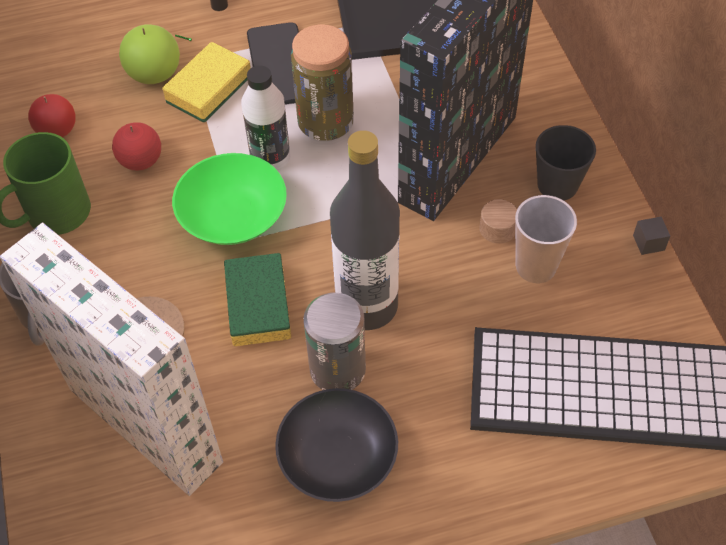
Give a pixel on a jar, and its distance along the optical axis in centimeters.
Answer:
(322,81), 134.4 centimeters

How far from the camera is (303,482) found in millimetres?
1154

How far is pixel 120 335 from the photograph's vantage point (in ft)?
3.14

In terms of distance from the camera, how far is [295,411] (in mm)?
1190

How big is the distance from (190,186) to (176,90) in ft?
0.56

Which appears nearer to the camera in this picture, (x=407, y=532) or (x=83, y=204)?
(x=407, y=532)

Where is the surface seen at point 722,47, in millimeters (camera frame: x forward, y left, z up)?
(1339, -456, 284)

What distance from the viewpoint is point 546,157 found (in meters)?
1.38

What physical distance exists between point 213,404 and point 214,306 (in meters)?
0.13

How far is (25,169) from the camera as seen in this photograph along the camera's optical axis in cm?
135.3

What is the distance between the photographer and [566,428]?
1.19 m

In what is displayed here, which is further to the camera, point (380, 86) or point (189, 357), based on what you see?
point (380, 86)

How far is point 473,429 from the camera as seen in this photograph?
47.18 inches

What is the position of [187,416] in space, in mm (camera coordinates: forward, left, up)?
(1048, 174, -142)

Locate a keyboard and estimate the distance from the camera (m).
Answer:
(599,388), 1.209 m

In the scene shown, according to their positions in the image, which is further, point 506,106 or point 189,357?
point 506,106

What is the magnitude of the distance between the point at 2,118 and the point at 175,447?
2.138 ft

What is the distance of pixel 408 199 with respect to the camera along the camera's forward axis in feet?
4.47

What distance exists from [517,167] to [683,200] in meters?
0.30
